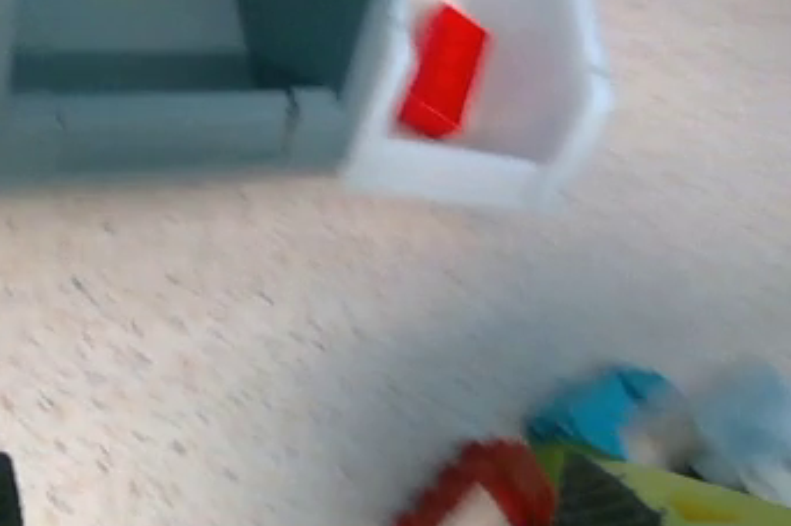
Should the robot shift its gripper right or left to close the space between the gripper and the red brick at x=444, y=68?
=> right
Which lateral direction should the white bin at x=555, y=38 be displaced in so that it is horizontally centred in the frame, the camera remaining stationary?
=> left
Would the fingertips end up beyond the red brick at x=444, y=68 if the gripper moved forward exactly 0.2 metres?
=> No
